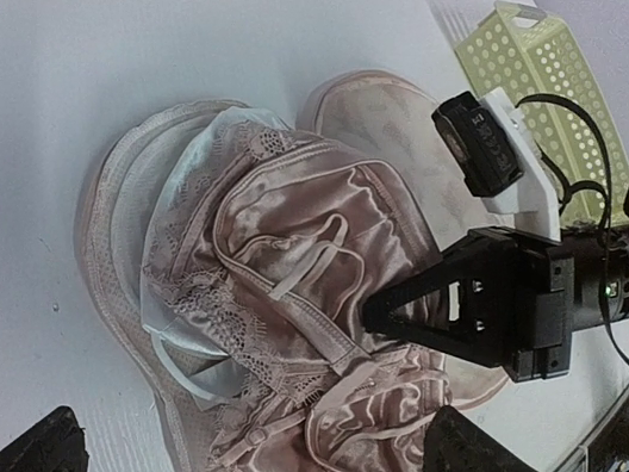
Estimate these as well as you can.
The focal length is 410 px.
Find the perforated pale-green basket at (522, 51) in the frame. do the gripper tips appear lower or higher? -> Lower.
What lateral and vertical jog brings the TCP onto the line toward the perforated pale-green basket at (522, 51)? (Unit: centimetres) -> Right 27.2 cm, up 10.8 cm.
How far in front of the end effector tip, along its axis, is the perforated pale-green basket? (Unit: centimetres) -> About 31.5 cm.
